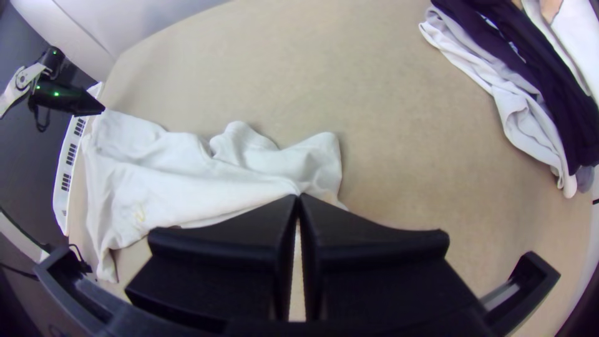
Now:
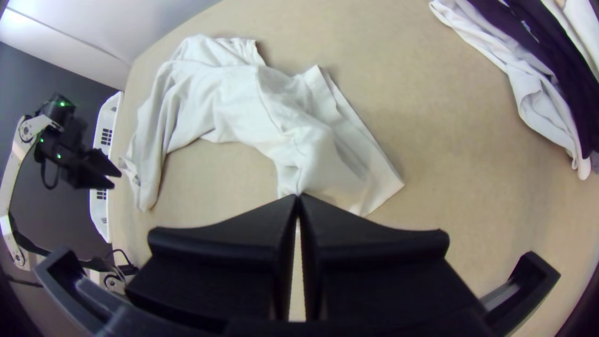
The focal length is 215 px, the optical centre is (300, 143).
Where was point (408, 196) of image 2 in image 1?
[387, 213]
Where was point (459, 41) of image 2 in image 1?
[446, 63]
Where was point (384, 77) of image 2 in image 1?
[368, 92]
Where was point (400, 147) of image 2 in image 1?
[381, 162]
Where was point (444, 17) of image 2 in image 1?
[432, 39]
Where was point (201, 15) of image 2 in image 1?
[193, 18]
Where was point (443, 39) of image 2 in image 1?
[430, 60]
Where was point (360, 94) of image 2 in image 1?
[342, 106]
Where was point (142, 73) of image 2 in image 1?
[125, 68]
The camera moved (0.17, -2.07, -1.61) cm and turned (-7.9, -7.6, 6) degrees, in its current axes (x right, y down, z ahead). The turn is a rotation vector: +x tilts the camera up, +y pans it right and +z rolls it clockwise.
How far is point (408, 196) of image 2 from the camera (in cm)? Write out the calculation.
Same point in image 1: (387, 213)
Lens distortion: too large to triangulate
Depth: about 18.1 cm
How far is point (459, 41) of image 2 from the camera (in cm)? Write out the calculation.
Same point in image 1: (446, 63)
Lens distortion: too large to triangulate
Depth: about 17.7 cm
